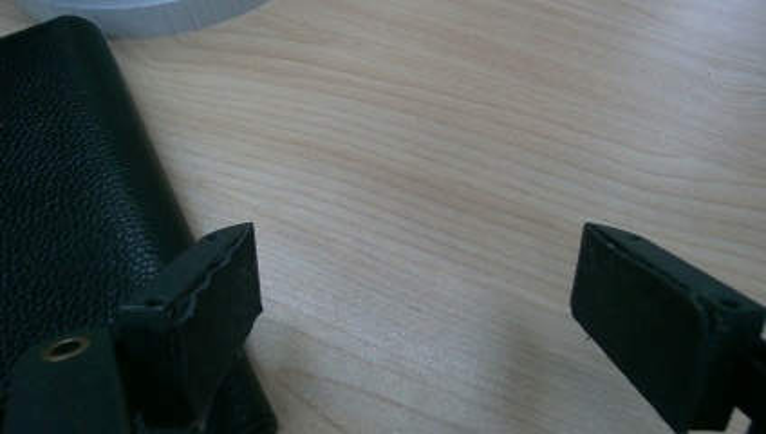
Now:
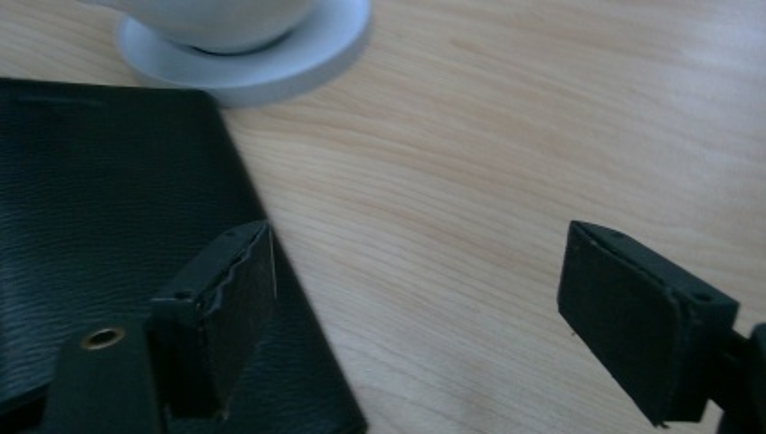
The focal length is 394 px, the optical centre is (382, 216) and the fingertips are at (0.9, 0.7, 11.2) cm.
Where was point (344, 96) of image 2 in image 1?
[278, 21]
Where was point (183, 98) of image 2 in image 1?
[57, 31]
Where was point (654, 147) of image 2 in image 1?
[651, 67]
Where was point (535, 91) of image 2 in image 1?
[509, 8]
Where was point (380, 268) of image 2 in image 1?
[314, 221]
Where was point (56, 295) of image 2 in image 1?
out of view
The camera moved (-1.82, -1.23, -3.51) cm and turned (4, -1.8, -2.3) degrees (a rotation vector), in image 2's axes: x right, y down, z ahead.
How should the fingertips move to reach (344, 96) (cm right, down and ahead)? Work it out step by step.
Same point in image 1: (278, 21)
Lens distortion: small
Corrected for the turn = (278, 21) rotated by (-4, 1.8, 2.3) degrees = (301, 52)
Shift in y = 52 - 96 = -44 px
Pixels from centre = 52 - 216 = -164 px
Depth = (focal length * move down - pixels from centre * move ahead) / shift = (394 * (-1.23) - (-164) * (-3.51)) / (-44) = (-484.62 - 575.64) / (-44) = -1060.26 / (-44) = 24.1 cm
Right of the camera = (x - centre x) * depth / focal length = (344 - 382) * 24.1 / 394 = -2.3 cm
Down from the camera = (y - centre y) * depth / focal length = (96 - 216) * 24.1 / 394 = -7.3 cm
Offset = (right, down, depth) - fingertips = (-2.3, -7.3, 24.1) - (0.9, 0.7, 11.2) = (-3.2, -8.0, 12.9) cm
Is that point where the fingertips would close? no
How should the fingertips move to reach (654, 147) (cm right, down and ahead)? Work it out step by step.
Same point in image 1: (651, 67)
Lens distortion: small
Corrected for the turn = (651, 67) rotated by (-4, 1.8, 2.3) degrees = (668, 106)
Shift in y = 106 - 147 = -41 px
Pixels from centre = 106 - 216 = -110 px
Depth = (focal length * move down - pixels from centre * move ahead) / shift = (394 * (-1.23) - (-110) * (-3.51)) / (-41) = (-484.62 - 386.1) / (-41) = -870.72 / (-41) = 21.2 cm
Right of the camera: about 14.8 cm
Down from the camera: about -3.8 cm
Offset = (right, down, depth) - fingertips = (14.8, -3.8, 21.2) - (0.9, 0.7, 11.2) = (13.9, -4.5, 10.0) cm
Is that point where the fingertips would close? no
